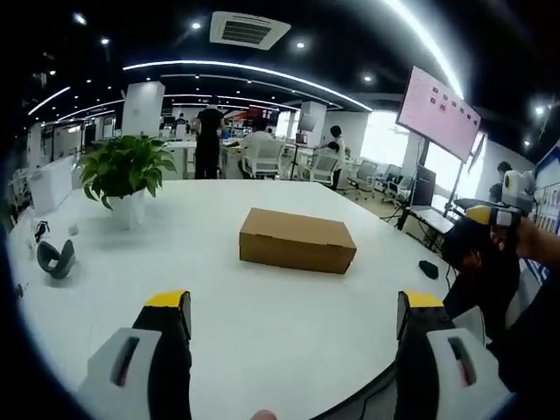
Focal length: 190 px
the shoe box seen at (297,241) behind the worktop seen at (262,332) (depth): 145 mm
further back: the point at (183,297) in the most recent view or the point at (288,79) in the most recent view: the point at (288,79) in the most recent view
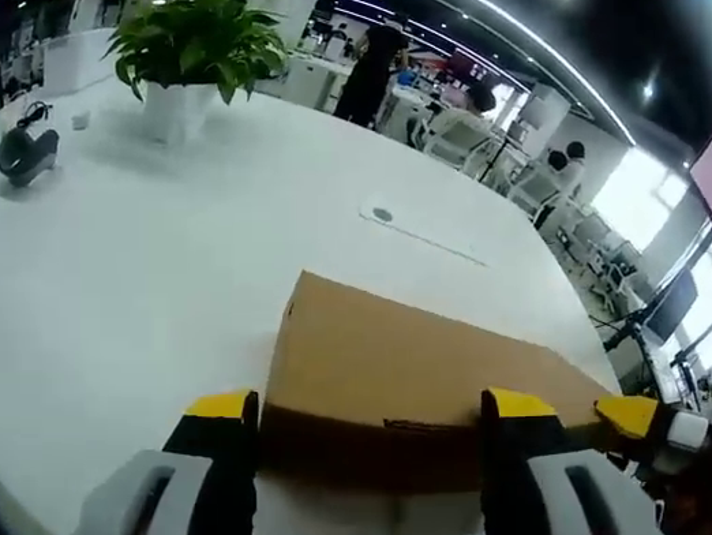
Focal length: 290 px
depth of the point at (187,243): 309 mm
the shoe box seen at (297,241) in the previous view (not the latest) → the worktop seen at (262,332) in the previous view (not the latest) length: 222 mm
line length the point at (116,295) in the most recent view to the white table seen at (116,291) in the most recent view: 6 mm
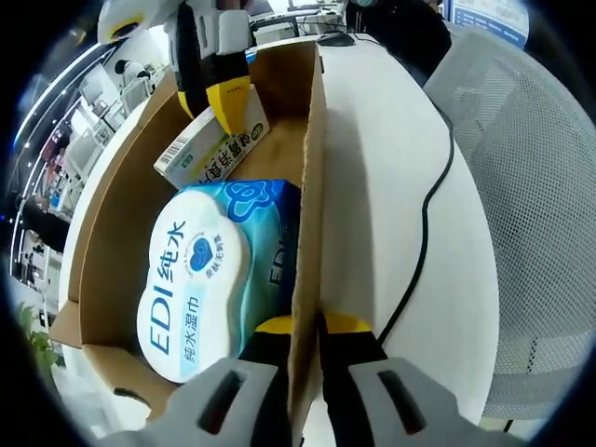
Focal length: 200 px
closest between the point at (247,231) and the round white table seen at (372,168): the point at (247,231)
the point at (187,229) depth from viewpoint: 88 mm
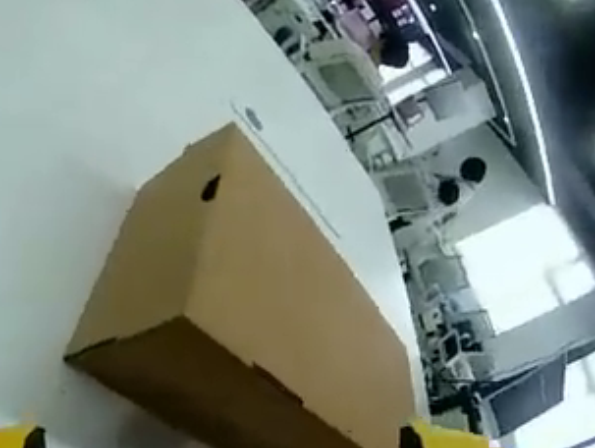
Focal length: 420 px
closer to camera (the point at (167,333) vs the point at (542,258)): the point at (167,333)
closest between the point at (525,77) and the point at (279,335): the point at (279,335)
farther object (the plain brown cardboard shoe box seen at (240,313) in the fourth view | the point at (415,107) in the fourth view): the point at (415,107) in the fourth view
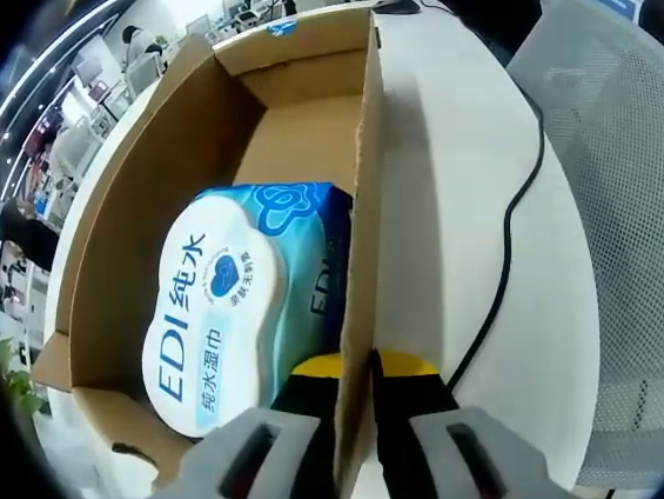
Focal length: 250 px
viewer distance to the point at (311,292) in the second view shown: 184 mm
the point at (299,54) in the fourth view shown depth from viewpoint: 2469 mm
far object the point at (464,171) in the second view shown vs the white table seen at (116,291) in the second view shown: the point at (464,171) in the second view shown
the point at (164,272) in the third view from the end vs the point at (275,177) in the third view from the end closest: the point at (164,272) in the third view from the end
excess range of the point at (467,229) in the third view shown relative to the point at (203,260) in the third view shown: 43 mm
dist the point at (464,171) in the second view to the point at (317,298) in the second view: 2701 mm
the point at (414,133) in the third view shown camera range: 171 mm
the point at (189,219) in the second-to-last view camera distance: 193 mm
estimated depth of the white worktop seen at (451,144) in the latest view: 156 mm
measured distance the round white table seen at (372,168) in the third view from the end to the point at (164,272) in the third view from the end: 170 mm
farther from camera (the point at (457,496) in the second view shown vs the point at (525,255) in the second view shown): the point at (525,255) in the second view shown
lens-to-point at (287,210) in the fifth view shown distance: 103 mm
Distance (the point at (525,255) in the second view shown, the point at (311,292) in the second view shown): 731 mm
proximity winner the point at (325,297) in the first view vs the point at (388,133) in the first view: the point at (325,297) in the first view
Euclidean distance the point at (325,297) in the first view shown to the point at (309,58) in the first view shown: 4210 mm
